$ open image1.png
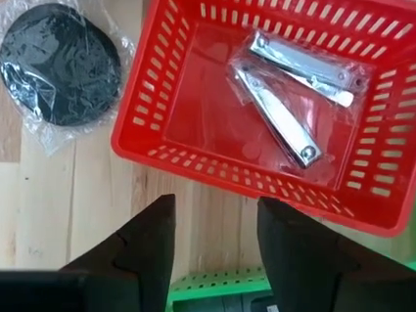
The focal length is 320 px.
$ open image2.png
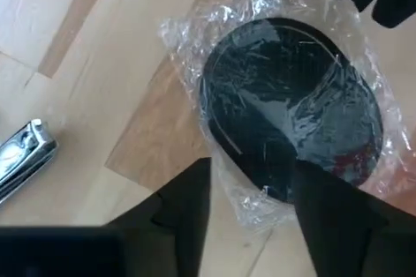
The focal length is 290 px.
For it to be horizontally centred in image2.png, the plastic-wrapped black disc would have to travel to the left.
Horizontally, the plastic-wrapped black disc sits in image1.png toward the left.
